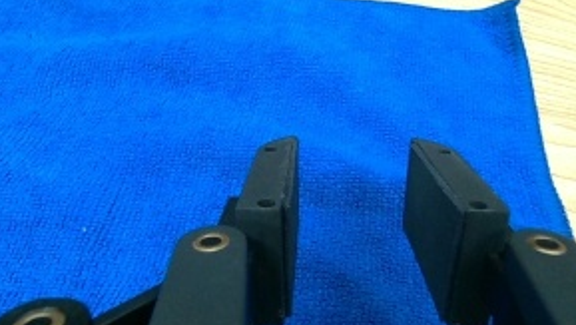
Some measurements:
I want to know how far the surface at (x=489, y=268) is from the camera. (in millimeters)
74 millimeters.
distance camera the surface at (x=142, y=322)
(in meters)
0.069 meters.
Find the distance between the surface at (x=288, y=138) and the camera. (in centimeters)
11.3 centimeters.
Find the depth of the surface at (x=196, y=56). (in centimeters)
19.3 centimeters.
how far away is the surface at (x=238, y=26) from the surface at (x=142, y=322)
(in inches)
6.3 inches.
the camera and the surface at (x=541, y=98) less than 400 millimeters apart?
Yes.
